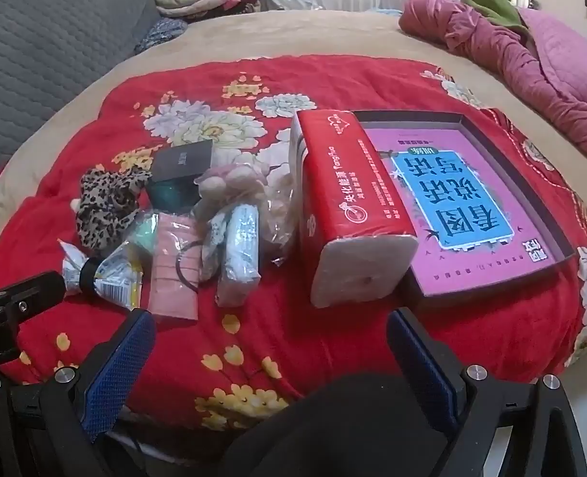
Give me the range from the camera to point (55, 219).
Answer:
around 310 millimeters
Tell me which of point (78, 56) and point (324, 104) sits nearer to the lens.
Answer:
point (324, 104)
Now determine: point (295, 211) or point (305, 440), which is farther from the camera?
Answer:
point (295, 211)
Depth of point (486, 245) from the viewer?
Answer:
around 274 millimeters
How far away from the viewer does point (305, 281) sit?
Answer:
around 258 millimeters
Determine the distance from point (305, 281) to point (55, 219).
Answer:
around 346 millimeters
